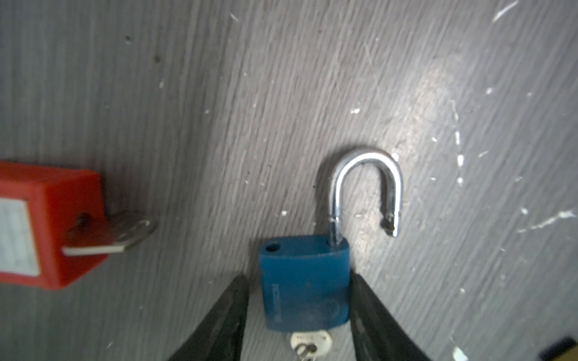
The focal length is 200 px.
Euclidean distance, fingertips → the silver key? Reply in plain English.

Around 3.1 cm, I'd say.

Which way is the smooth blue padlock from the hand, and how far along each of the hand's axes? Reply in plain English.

Move 0.4 cm right, 1.0 cm up and 0.6 cm back.

